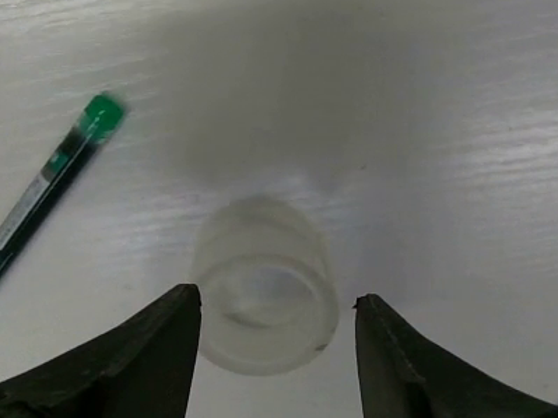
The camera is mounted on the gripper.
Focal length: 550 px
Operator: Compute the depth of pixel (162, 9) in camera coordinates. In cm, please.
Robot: 15.1
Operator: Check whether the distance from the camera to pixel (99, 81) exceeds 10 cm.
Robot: yes
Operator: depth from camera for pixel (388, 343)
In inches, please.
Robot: 3.9
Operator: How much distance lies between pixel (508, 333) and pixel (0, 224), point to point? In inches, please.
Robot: 7.3
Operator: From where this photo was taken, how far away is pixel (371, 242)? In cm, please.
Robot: 18.7
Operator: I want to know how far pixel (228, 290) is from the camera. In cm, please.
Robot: 19.3
